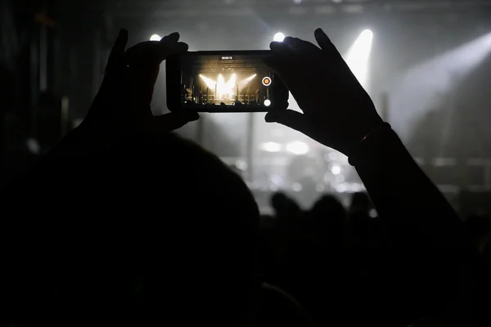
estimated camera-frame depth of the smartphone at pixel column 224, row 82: 112.7 cm
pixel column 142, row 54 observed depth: 102.3 cm
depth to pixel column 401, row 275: 78.9 cm
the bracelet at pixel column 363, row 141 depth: 84.2 cm
